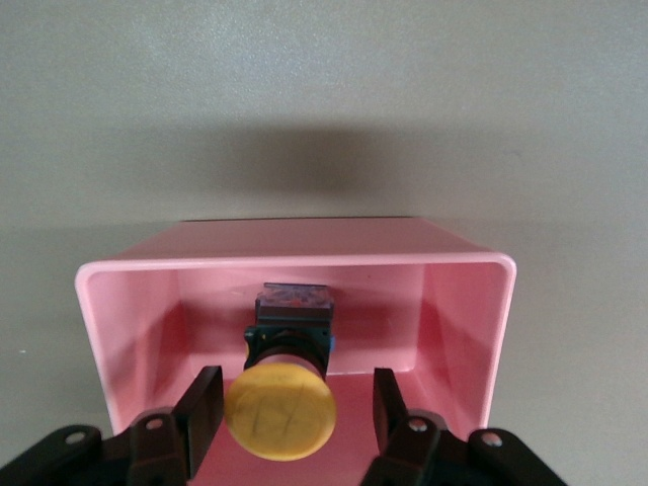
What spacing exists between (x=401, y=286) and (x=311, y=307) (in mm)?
56

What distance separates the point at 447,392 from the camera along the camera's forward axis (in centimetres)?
18.8

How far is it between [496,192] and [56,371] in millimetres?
253

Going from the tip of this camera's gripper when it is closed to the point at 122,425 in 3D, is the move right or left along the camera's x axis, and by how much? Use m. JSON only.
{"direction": "left", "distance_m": 0.065}

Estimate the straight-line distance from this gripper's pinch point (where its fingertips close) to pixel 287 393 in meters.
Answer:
0.037

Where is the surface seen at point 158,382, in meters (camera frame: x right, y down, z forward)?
(-0.075, 0.062, 0.174)

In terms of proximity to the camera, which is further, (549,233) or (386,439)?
(549,233)

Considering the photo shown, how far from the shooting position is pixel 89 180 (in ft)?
0.593

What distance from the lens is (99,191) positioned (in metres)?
0.183

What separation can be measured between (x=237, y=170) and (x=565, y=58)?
0.160m

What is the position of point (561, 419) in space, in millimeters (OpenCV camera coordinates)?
(152, 114, 252)

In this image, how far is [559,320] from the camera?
0.226 meters

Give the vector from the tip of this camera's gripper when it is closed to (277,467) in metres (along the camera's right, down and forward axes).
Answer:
(-0.011, 0.040, 0.010)

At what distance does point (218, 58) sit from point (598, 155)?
0.188 meters

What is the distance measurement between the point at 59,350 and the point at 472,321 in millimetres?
211

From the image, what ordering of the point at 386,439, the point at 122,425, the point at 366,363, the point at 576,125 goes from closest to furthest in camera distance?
the point at 386,439, the point at 122,425, the point at 576,125, the point at 366,363

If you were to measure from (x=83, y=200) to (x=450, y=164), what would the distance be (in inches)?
6.92

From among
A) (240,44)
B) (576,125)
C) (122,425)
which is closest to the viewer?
(122,425)

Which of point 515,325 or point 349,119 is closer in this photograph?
point 349,119

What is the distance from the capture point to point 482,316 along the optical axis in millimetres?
151

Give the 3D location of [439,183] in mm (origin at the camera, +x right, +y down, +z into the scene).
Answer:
(56, -30, 193)

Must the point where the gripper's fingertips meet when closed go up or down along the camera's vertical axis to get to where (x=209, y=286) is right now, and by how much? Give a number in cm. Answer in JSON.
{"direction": "up", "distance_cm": 3.9}

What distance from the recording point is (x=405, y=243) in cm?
14.5

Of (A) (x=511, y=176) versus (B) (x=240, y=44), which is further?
(A) (x=511, y=176)

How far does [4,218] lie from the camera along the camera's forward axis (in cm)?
18.4

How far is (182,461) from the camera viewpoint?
9.3 centimetres

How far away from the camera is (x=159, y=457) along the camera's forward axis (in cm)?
10.0
